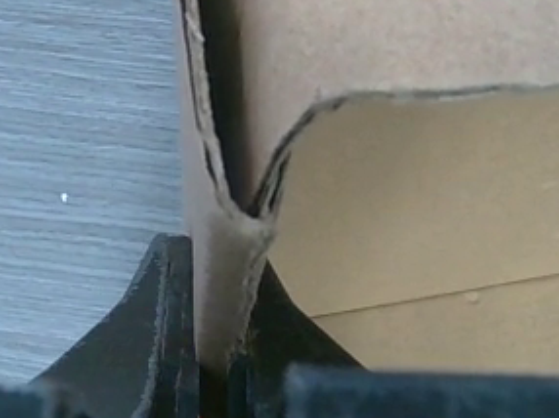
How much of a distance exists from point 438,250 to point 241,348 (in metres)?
0.155

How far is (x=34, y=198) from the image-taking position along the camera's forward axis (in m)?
0.298

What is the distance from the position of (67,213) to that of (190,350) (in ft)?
0.703

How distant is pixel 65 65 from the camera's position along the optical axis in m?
0.308

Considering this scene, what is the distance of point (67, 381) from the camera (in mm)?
81

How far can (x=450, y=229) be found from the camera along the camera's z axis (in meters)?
0.230

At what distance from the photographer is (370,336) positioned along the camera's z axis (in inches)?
10.34

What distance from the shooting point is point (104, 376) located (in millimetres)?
83

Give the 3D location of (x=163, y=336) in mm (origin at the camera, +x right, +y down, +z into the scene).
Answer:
(-15, 16, 96)

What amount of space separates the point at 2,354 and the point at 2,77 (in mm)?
112

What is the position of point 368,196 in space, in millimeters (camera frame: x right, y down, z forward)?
(23, -4, 205)

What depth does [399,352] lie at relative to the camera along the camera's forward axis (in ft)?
0.861

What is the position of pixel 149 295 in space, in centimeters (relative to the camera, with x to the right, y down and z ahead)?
(-1.9, 1.3, 11.2)

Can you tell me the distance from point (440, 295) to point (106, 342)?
191mm

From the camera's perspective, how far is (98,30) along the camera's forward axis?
31.0cm

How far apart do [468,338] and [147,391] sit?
20.4 centimetres

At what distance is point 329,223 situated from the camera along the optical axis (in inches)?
8.37

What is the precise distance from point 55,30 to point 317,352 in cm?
25.5
